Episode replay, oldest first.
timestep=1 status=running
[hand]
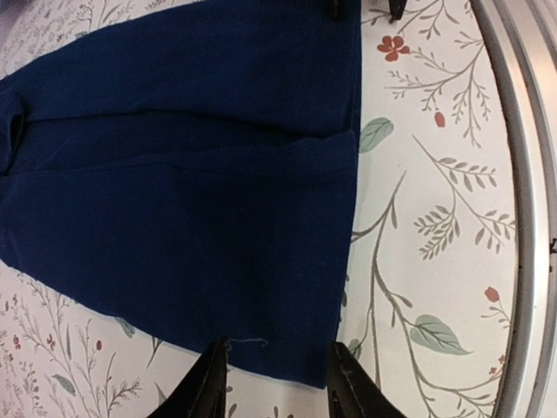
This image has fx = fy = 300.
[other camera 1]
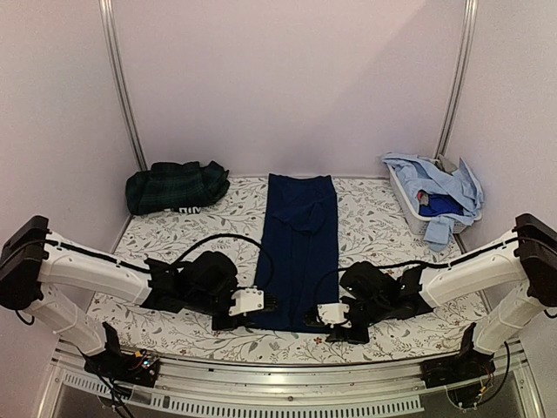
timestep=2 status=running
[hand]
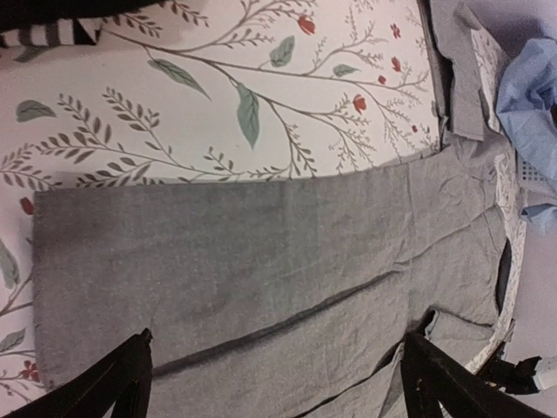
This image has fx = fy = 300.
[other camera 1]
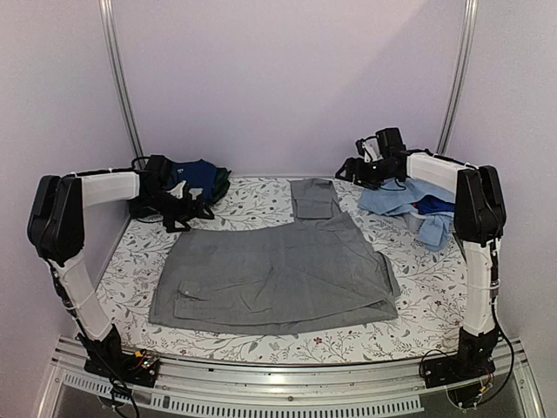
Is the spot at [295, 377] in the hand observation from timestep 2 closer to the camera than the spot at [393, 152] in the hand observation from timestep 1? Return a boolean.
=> false
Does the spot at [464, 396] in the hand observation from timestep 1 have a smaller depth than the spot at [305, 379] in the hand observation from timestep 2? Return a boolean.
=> true
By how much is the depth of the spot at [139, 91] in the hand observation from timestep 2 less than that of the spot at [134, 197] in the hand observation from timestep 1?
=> 2.5 centimeters
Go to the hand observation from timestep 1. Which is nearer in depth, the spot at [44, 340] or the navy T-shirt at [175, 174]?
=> the navy T-shirt at [175, 174]
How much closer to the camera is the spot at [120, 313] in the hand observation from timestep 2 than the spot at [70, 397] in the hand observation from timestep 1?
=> 2.4 centimeters
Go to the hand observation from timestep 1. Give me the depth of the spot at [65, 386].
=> 16.8 centimeters
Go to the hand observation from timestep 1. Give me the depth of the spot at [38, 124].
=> 22.0 centimeters
